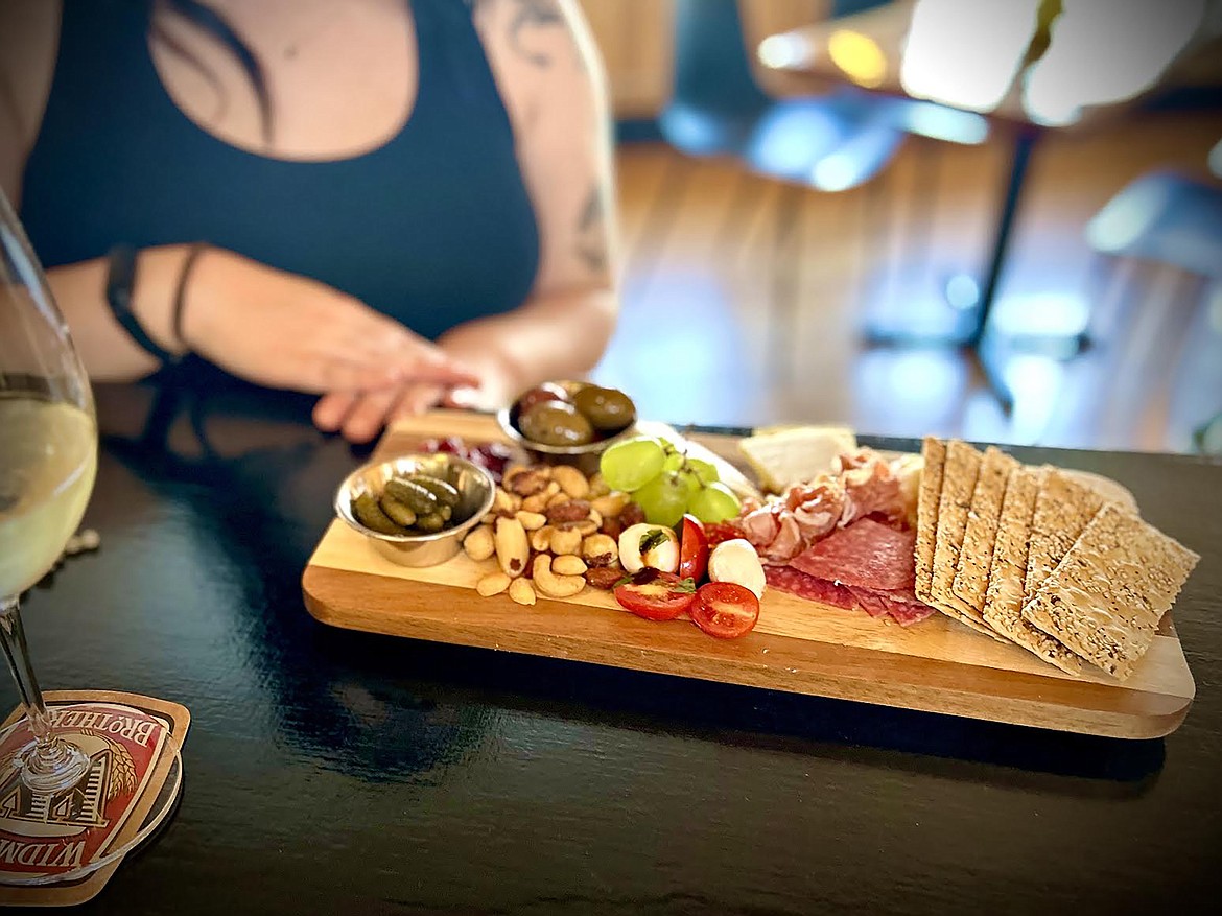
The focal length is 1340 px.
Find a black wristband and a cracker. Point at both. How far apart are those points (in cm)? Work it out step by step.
Black wristband: at (124, 302), depth ≈ 75.8 cm
Cracker: at (1014, 574), depth ≈ 48.2 cm
Gap in the image plane ≈ 44.0 cm
Depth gap = 75.8 - 48.2 = 27.6 cm
Total distance = √(gap in the image plane² + depth gap²) = √(44.0² + 27.6²) = 51.9 cm
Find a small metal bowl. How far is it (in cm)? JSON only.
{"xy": [421, 542], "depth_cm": 49.5}
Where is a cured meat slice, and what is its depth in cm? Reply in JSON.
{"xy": [848, 595], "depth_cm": 48.9}
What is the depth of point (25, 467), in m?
0.365
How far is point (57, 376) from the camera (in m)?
0.376
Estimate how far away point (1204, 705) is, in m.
0.462
